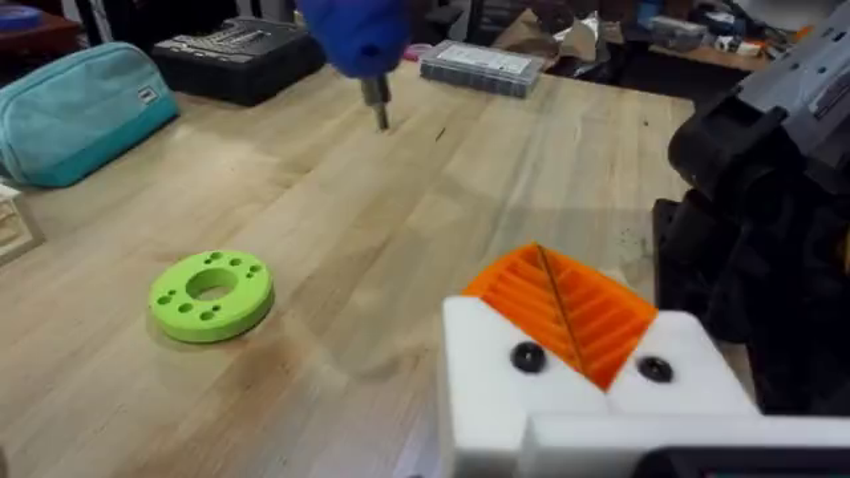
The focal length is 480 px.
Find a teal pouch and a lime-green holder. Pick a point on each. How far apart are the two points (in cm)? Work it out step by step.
Teal pouch: at (84, 108), depth ≈ 51.9 cm
Lime-green holder: at (199, 319), depth ≈ 34.8 cm
Gap across the image ≈ 28.4 cm
Depth gap = 51.9 − 34.8 = 17.1 cm
Straight-line distance = √(gap across the image² + depth gap²) = √(28.4² + 17.1²) = 33.2 cm
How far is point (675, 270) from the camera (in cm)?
45.3
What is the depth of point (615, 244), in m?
0.50
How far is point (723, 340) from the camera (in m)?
0.40
